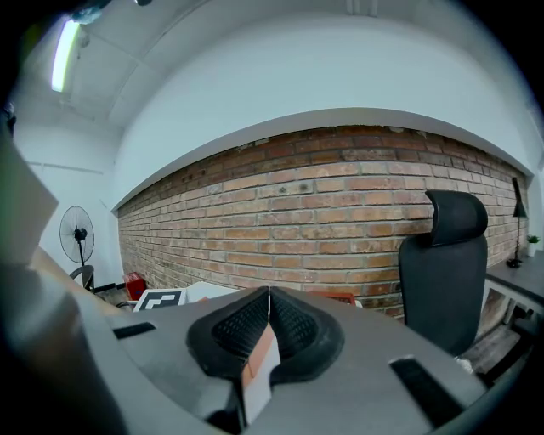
Operator: Tell me the distance from the viewpoint to point (178, 155).
Robot: 0.526 metres
Operator: distance camera point (214, 251)
Robot: 0.608 metres
Operator: Say whether point (348, 121) is located less than 0.18 metres from the camera that shot this. Reply YES or NO.
Robot: NO
Operator: Distance of point (372, 168) from camera < 0.9 metres? Reply YES or NO.
Robot: YES
Operator: For this image, determine the depth of point (231, 120).
Robot: 0.421 metres
Operator: Give me the range from the camera to point (320, 195).
Robot: 0.456 metres
